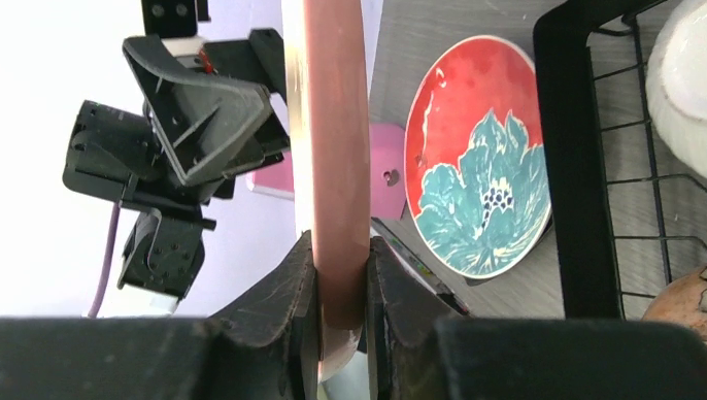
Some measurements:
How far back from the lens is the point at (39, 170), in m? 0.607 m
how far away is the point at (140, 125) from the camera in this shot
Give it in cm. 34.6 cm
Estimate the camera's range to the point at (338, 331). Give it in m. 0.114 m
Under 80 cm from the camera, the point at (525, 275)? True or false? true
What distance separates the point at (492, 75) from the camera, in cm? 38.7 cm
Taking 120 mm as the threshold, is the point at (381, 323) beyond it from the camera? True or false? false
